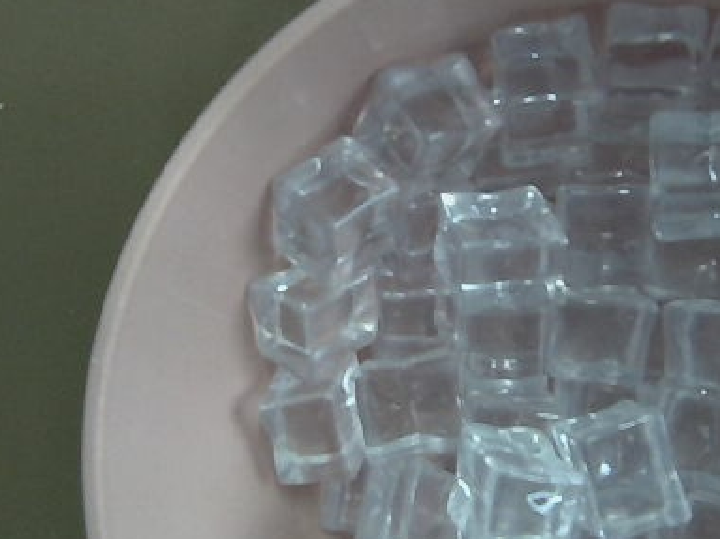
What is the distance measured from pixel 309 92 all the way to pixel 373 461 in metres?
0.087

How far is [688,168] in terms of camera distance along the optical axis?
17.5 centimetres

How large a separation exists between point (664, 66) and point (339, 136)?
69mm

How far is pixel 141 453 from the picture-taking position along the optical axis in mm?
171

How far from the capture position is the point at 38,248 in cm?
26.6

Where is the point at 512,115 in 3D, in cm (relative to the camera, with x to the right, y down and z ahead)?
(3.3, -3.3, 18.4)

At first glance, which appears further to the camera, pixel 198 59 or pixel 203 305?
pixel 198 59

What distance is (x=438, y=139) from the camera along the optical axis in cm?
18.6

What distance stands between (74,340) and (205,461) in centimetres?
9.2

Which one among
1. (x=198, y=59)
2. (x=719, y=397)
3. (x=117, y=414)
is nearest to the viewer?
(x=117, y=414)

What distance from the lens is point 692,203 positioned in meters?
0.177

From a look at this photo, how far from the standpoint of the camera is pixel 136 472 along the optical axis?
0.170m

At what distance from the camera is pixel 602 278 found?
189 millimetres

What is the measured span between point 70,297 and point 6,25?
0.082m

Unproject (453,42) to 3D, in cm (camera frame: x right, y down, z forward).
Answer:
(2.0, -4.7, 17.9)

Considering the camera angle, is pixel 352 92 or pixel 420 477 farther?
pixel 420 477

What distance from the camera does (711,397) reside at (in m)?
0.185

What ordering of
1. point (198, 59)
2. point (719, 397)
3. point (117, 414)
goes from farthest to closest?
point (198, 59) > point (719, 397) > point (117, 414)

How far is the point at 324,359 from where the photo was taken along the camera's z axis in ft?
0.662

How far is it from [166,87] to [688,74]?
148 millimetres

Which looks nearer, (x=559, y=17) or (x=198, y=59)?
(x=559, y=17)

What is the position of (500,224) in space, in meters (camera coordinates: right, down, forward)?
(0.031, -0.010, 0.191)
